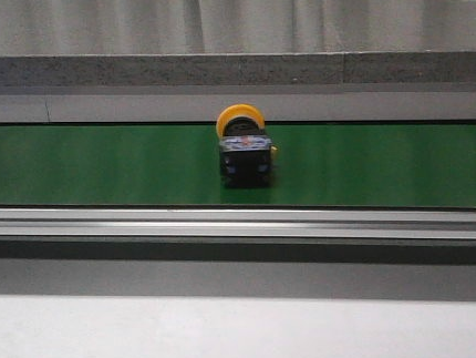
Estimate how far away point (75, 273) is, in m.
0.407
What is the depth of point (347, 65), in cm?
64.5
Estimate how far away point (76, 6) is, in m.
1.282
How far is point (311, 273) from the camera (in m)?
0.402
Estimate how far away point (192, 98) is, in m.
0.689
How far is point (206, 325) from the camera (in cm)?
35.4
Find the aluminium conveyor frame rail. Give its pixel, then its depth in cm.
(9, 222), 37.4 cm
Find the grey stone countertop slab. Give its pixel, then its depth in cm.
(132, 38), 128.8 cm
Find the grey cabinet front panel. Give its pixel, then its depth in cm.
(392, 106), 68.0 cm
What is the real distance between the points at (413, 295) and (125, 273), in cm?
20.9
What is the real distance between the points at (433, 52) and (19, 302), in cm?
51.0
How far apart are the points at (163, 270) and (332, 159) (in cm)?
15.5
